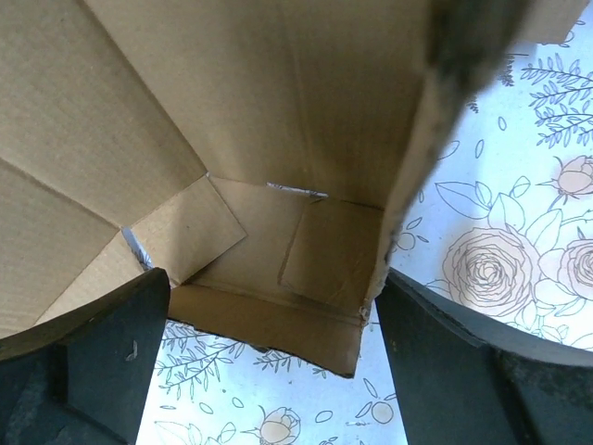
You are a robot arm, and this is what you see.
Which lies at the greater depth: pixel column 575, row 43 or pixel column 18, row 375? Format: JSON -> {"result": "pixel column 575, row 43"}
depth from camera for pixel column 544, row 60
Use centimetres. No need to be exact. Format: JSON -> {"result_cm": 19}
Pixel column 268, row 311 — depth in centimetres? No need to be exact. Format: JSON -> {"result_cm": 18}
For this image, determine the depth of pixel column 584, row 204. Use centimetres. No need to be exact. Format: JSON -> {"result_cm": 18}
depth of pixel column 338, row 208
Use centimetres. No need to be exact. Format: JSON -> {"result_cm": 18}
